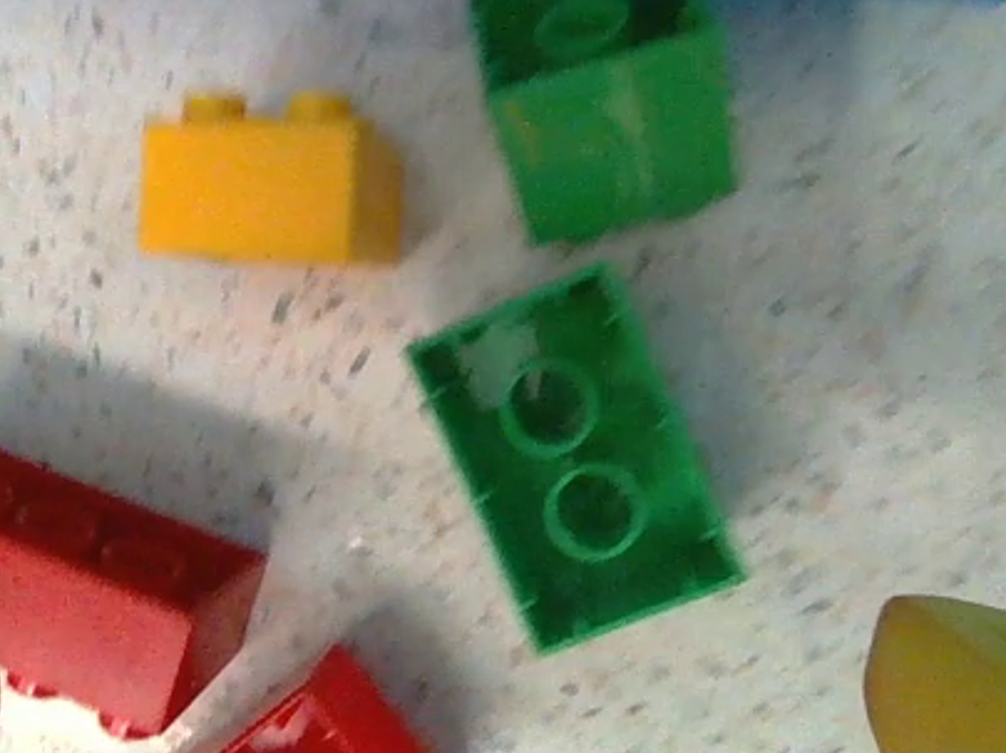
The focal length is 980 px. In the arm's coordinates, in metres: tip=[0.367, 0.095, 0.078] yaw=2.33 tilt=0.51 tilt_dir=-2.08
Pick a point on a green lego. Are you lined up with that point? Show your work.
Green lego: pixel (562, 426)
Spot straight below the gripper: (482, 533)
Error right in the image ≈ 0.012 m
Error up in the image ≈ 0.015 m
Image right, in the arm's axes = (cos(yaw), sin(yaw)) = (cos(2.33), sin(2.33)) = (-0.688, 0.725)
Image up, in the arm's axes = (-sin(yaw), cos(yaw)) = (-0.725, -0.688)
Move = error right × image right + error up × image up = 0.012 × (-0.688, 0.725) + 0.015 × (-0.725, -0.688) = (-0.019, -0.002) m
New position = tip + move = (0.367, 0.095) + (-0.019, -0.002) = (0.348, 0.093) m
Distance to move = √((-0.019)² + (-0.002)²) = 0.019 m
Lined up (within 0.02 m)? 0.019 < 0.02, so yes
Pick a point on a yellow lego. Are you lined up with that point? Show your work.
Yellow lego: pixel (301, 185)
Spot straight below the gripper: (482, 533)
Error right in the image ≈ -0.023 m
Error up in the image ≈ 0.050 m
Image right, in the arm's axes = (cos(yaw), sin(yaw)) = (cos(2.33), sin(2.33)) = (-0.688, 0.725)
Image up, in the arm's axes = (-sin(yaw), cos(yaw)) = (-0.725, -0.688)
Move = error right × image right + error up × image up = -0.023 × (-0.688, 0.725) + 0.050 × (-0.725, -0.688) = (-0.020, -0.051) m
New position = tip + move = (0.367, 0.095) + (-0.020, -0.051) = (0.347, 0.044) m
Distance to move = √((-0.020)² + (-0.051)²) = 0.055 m
Lined up (within 0.02 m)? 0.055 ≥ 0.02, so no
